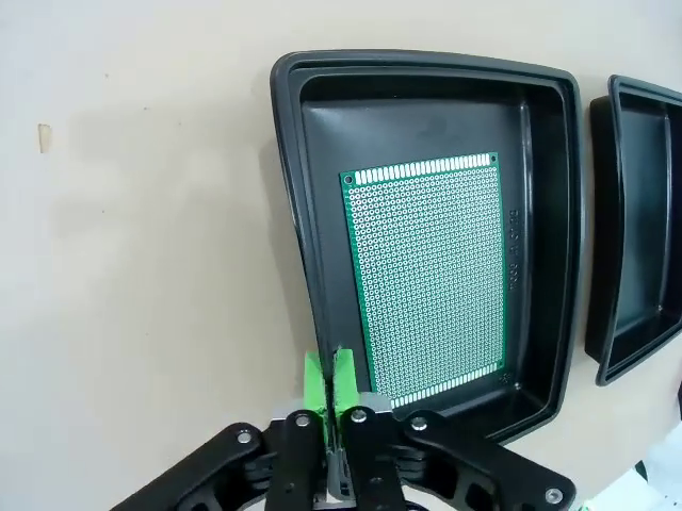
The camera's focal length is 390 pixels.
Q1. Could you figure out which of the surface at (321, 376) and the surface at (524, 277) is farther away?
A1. the surface at (524, 277)

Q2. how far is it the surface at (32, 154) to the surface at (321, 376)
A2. about 14.4 cm

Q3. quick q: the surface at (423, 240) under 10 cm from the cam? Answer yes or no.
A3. no

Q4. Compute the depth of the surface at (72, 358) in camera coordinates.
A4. about 13.6 cm

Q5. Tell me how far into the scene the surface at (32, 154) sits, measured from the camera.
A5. about 11.5 cm

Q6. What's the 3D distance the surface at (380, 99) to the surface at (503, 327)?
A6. about 12.8 cm

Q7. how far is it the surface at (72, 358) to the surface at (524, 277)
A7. about 21.9 cm

